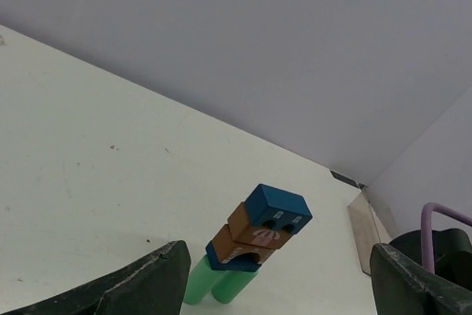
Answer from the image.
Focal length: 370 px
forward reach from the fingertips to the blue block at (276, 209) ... 5 inches
